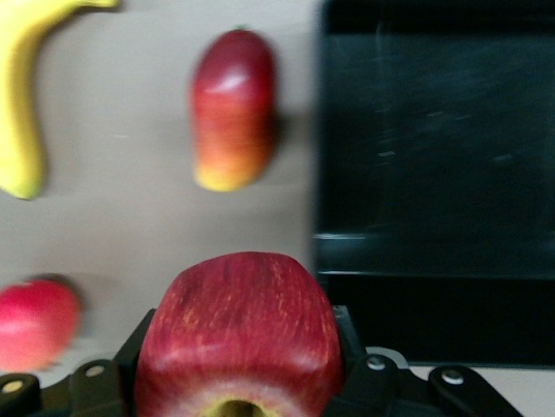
Give the depth of the apple relative to the camera. I need it in centimetres. -> 11.5 centimetres
Give me the width of the oblong red-yellow fruit @ column 234, row 111, please. I need it in centimetres. -> 5.9 centimetres
What is the Euclidean distance between the round red fruit @ column 25, row 324 and the banana @ column 4, row 76, in centimetres? -> 20.2 centimetres
What's the physical length of the oblong red-yellow fruit @ column 234, row 111, in centimetres? -> 11.4 centimetres
